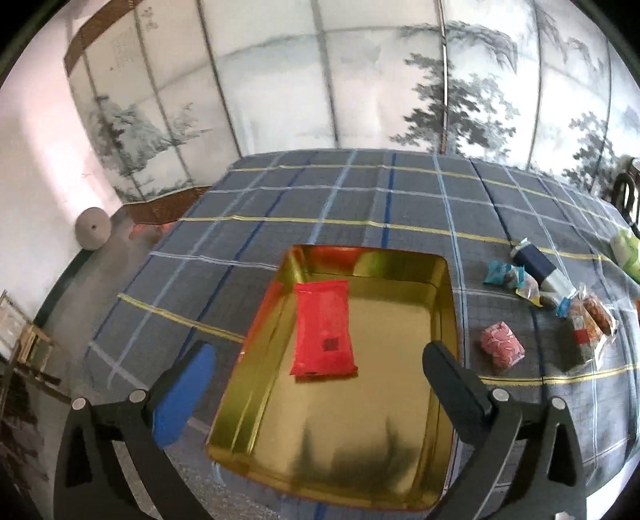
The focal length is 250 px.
The actual distance between the red packet located at [325, 328] and the spot at [303, 388] is close to 6.3 cm.
With the spot at [193, 365] set to zero depth, the gold tin located at [449, 320] sits at 11.3 cm.
The distance of the spot at [348, 217] from the gold tin located at [449, 320] is about 23.8 cm.
Of the spot at [501, 143] and the red packet located at [325, 328], the more remote from the camera is the spot at [501, 143].
A straight line from the spot at [360, 138] to the spot at [406, 361] would be 104.7 cm long.
In this image, the depth of the spot at [243, 433] is roughly 18.4 cm.
In camera coordinates, the spot at [406, 361] has a depth of 21.8 cm.
